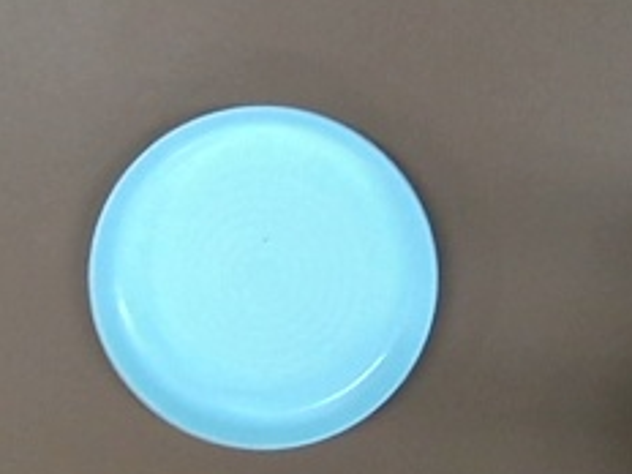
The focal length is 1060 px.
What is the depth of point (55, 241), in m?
0.59
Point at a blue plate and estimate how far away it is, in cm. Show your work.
Location: (262, 276)
Opposite edges: (141, 400), (386, 155)
Apparent span = √((386 − 141)² + (400 − 155)²) = 346 px
Physical span ≈ 18.8 cm
Depth = focal length × physical span / apparent span = 1060 × 18.8 / 346 = 57.6 cm
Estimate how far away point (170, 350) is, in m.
0.59
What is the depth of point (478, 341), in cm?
57.7
